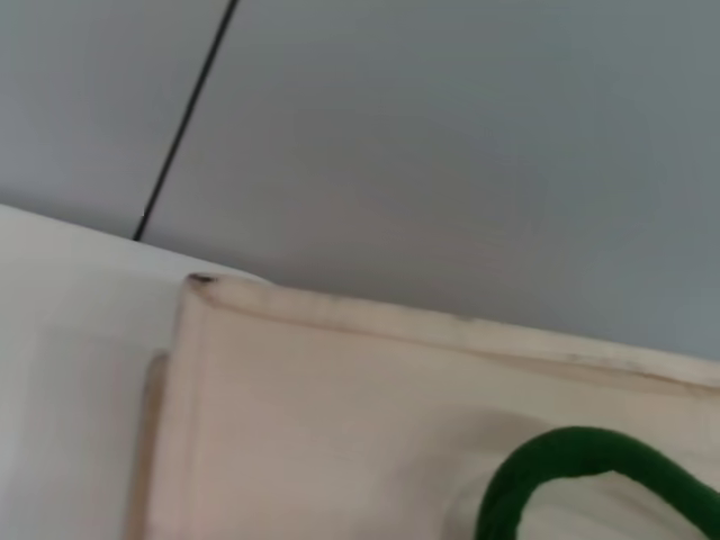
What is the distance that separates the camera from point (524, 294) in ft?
1.12

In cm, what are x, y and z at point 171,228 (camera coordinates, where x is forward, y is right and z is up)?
(31.3, -8.2, 2.0)

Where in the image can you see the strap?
[563,473]

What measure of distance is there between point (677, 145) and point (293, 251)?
0.584 feet

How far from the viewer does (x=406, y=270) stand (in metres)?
0.33

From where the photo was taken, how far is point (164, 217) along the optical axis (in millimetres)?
311

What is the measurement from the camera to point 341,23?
0.930ft

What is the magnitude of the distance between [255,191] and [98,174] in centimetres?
6.9

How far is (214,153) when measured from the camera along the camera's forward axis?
300 mm

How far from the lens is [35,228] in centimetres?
29.2

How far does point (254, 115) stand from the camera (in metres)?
0.29

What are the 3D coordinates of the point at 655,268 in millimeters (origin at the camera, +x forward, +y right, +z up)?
(337, 147, 2)

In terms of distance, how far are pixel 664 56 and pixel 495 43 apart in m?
0.07

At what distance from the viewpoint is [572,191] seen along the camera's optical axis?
315mm

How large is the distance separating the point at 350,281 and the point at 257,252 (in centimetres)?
4.6
